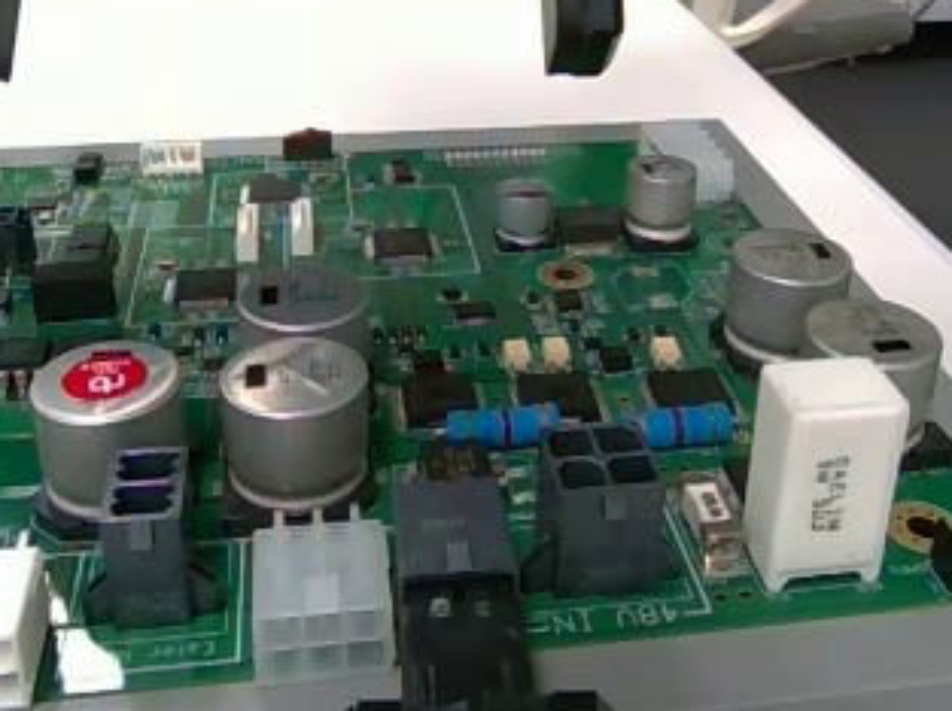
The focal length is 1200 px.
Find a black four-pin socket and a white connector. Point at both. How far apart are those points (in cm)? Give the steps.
Black four-pin socket: at (606, 508), depth ≈ 12.8 cm
White connector: at (314, 615), depth ≈ 12.0 cm
Gap in the image plane ≈ 3.1 cm
Depth gap = 12.8 - 12.0 = 0.8 cm
Straight-line distance = √(gap in the image plane² + depth gap²) = √(3.1² + 0.8²) = 3.2 cm
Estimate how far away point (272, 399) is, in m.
0.141
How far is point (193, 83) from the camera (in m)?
0.747
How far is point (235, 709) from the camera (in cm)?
12.1
